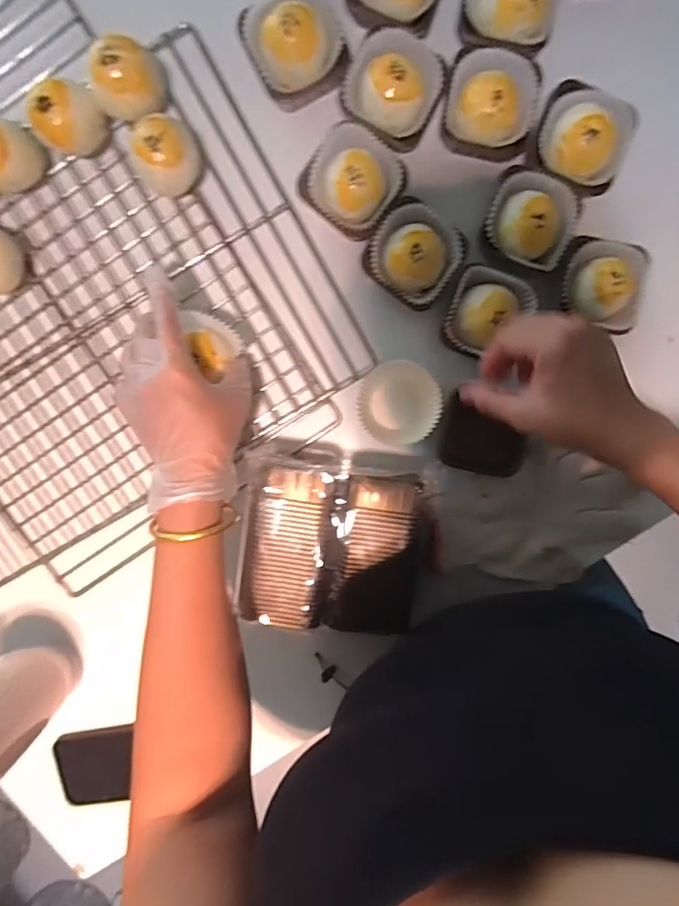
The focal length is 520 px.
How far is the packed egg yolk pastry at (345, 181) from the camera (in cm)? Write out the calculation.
Edges: (382, 141), (323, 217)
True span ≈ 8.0 cm
Span in the image = sqrt((382 - 323)^2 + (217 - 141)^2) = 96 px
Depth = focal length * true span / span in the image = 520 * 8.0 / 96 = 43.3 cm
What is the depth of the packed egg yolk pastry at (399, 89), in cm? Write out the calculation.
Edges: (422, 40), (373, 131)
True span ≈ 8.2 cm
Span in the image = sqrt((422 - 373)^2 + (131 - 40)^2) = 103 px
Depth = focal length * true span / span in the image = 520 * 8.2 / 103 = 41.4 cm
